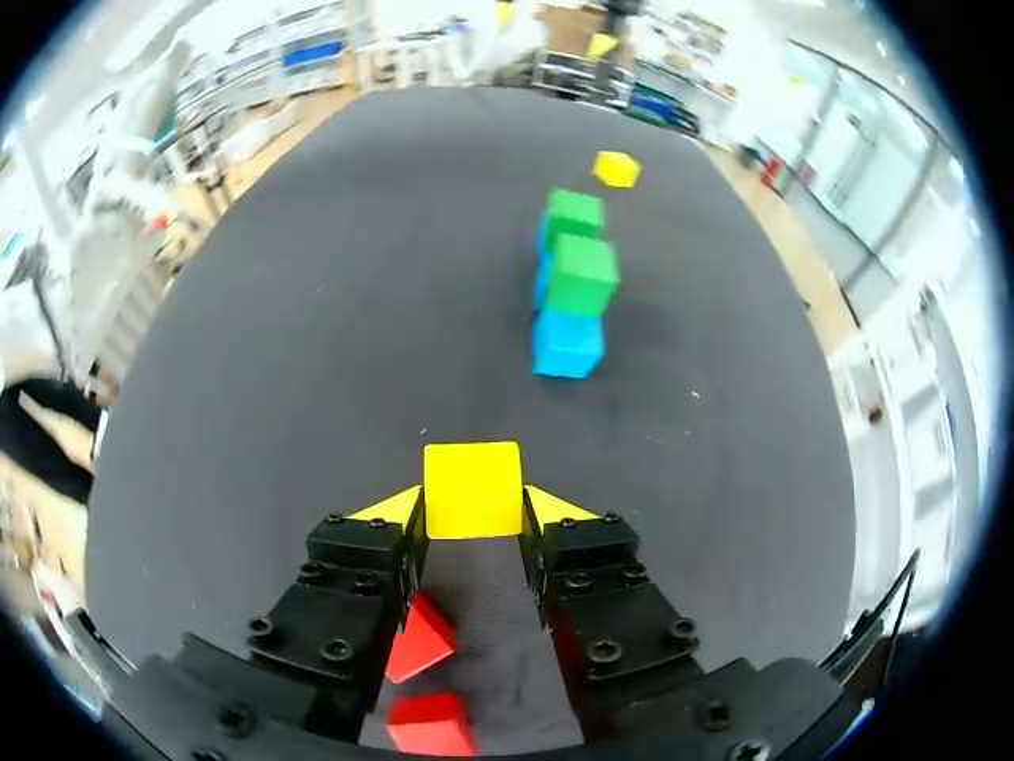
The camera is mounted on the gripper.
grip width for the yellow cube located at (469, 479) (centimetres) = 3.1
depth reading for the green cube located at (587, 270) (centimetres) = 14.8
